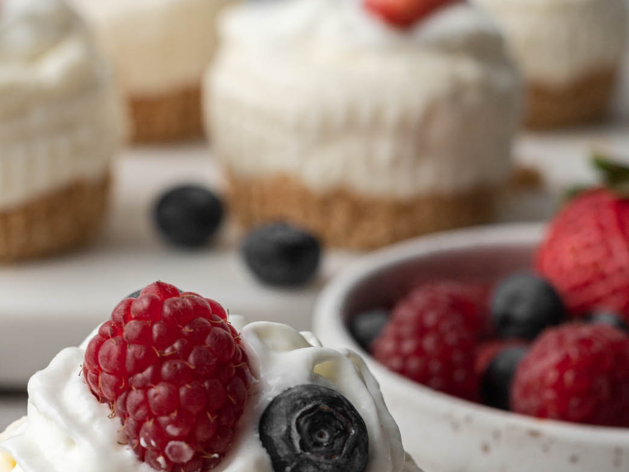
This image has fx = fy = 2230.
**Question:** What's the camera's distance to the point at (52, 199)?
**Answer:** I'd say 43.9 cm.

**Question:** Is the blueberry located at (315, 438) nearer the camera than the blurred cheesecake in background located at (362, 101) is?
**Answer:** yes

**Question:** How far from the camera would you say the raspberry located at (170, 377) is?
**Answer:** Roughly 27.4 cm.

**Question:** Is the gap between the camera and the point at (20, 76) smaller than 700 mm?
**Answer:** yes

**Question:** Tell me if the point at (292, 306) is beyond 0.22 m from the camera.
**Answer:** yes

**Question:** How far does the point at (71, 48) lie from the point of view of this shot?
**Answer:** 43.1 cm from the camera.

